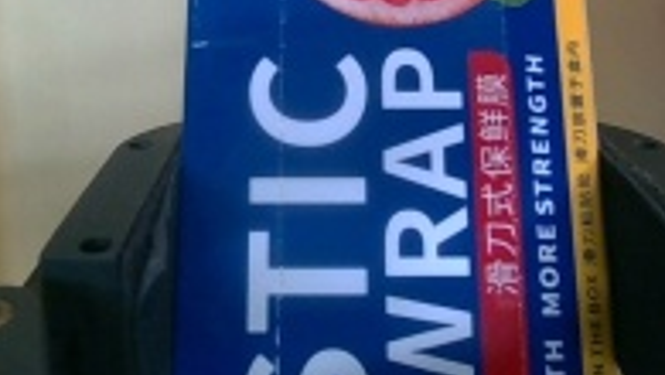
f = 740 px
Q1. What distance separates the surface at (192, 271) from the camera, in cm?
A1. 8.7 centimeters.

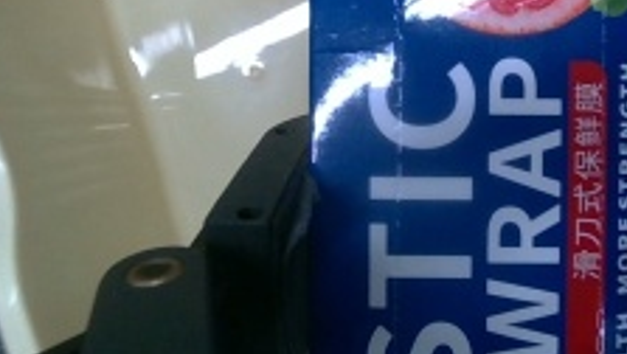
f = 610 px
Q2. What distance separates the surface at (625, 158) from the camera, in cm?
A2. 7.9 centimeters.

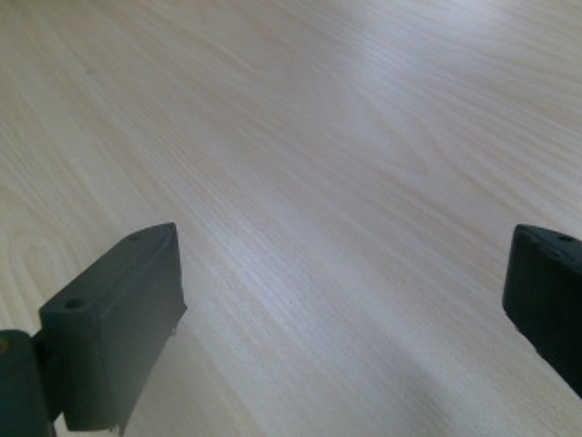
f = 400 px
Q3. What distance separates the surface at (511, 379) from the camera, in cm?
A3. 13.6 centimeters.

